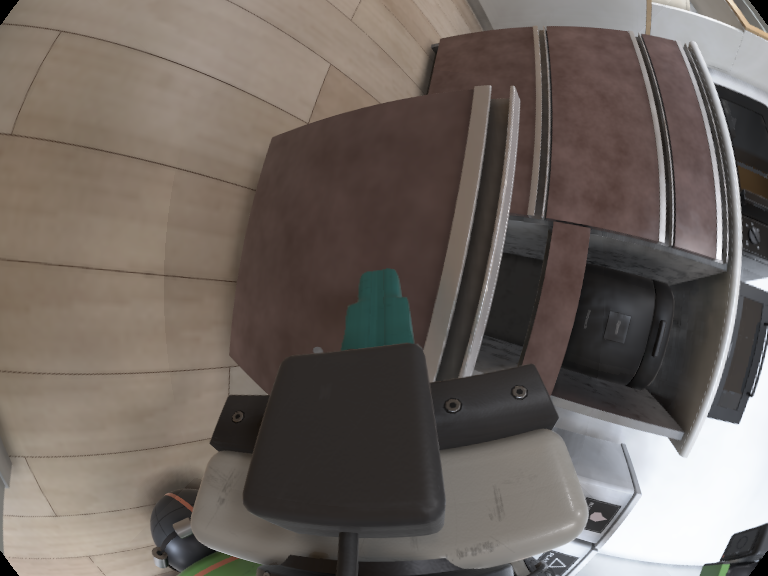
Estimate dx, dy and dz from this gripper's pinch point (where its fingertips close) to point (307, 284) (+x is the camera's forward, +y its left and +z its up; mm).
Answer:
(111, 74, 5)

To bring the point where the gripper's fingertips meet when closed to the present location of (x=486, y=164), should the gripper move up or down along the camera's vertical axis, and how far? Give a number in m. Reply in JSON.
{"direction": "up", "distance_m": 0.094}

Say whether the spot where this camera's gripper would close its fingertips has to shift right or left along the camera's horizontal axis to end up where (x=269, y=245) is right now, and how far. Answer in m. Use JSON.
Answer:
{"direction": "left", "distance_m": 0.138}

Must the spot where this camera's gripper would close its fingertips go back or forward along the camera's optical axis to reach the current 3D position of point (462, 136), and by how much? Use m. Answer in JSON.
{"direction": "forward", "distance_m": 0.024}

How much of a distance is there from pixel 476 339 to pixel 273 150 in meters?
0.358

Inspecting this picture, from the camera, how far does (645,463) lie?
22.22 inches

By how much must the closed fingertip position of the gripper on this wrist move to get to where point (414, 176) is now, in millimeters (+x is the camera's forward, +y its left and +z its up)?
(47, -25, 88)

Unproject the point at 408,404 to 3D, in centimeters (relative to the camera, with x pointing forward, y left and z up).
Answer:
(4.3, -0.4, -1.9)

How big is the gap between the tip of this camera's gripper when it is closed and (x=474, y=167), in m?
0.106

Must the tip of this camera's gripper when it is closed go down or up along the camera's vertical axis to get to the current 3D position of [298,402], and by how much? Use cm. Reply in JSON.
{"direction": "down", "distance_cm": 1.9}

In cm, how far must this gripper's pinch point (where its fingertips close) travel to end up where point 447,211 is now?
7.7

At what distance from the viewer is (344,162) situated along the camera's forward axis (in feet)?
0.828

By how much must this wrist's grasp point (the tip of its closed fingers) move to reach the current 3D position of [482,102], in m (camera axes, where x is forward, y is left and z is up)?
(0.011, -0.075, 0.140)

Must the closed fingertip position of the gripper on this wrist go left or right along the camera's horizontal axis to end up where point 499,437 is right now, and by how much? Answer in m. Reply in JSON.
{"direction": "right", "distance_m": 0.028}

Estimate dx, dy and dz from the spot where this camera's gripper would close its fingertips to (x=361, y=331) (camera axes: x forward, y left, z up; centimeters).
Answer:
(-4.9, 0.8, -1.5)

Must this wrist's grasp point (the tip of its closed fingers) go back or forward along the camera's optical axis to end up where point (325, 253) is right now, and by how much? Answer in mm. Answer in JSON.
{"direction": "forward", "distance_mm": 99}

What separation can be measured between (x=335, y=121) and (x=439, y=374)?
274 mm

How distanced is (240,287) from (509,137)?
36.6 cm

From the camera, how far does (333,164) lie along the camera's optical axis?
26.2 cm

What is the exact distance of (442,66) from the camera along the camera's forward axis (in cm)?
60.4
